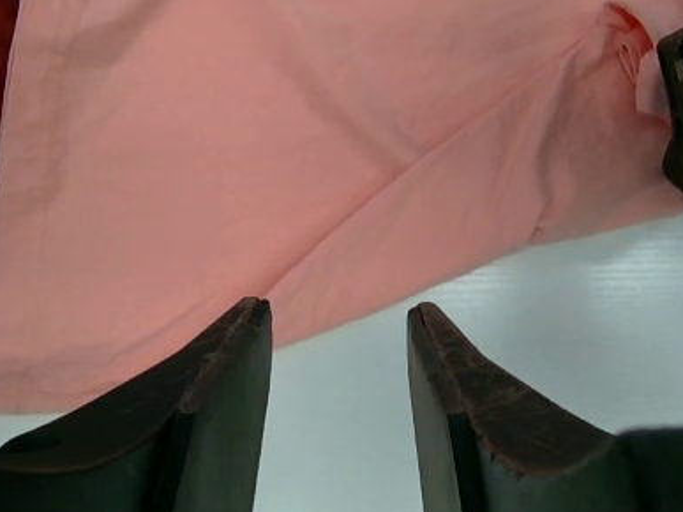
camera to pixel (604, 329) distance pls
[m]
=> It's roughly 0.372 m from the lens.
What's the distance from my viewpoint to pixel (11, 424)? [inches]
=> Somewhere near 13.7 in.
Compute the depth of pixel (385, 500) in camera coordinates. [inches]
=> Roughly 14.1 in from the viewpoint.
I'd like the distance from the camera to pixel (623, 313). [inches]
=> Roughly 14.7 in.
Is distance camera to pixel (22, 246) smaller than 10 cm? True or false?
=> False.
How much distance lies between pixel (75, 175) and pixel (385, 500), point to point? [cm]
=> My estimate is 23.2 cm.
